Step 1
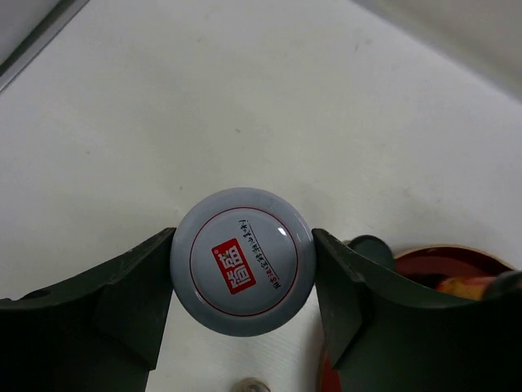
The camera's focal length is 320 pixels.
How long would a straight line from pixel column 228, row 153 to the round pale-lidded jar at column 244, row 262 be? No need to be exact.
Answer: 23 cm
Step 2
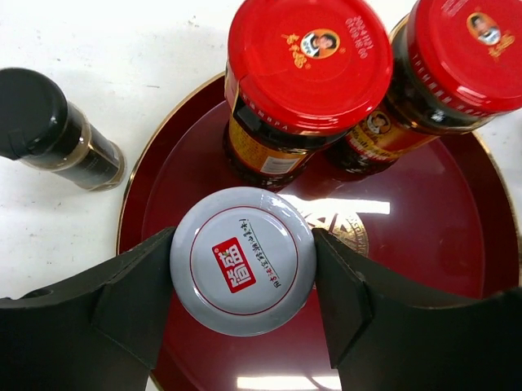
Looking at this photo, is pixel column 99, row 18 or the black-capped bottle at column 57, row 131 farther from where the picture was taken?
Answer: pixel column 99, row 18
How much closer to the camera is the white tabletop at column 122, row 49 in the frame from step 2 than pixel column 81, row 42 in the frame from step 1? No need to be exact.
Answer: 9 cm
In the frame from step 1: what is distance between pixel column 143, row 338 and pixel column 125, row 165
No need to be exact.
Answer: 25 cm
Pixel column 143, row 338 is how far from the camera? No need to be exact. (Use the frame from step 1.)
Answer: 10 cm
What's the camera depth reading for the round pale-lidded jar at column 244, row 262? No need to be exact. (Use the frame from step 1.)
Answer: 13 cm
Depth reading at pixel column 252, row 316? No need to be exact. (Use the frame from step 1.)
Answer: 13 cm
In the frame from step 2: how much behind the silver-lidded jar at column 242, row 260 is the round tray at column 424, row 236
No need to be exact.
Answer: 14 cm
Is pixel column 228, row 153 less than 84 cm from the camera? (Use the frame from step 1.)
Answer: yes
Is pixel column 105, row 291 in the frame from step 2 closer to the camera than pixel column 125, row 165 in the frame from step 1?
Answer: yes
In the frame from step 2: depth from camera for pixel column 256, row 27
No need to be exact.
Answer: 12 cm
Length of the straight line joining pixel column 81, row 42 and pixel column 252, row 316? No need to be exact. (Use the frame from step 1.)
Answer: 36 cm
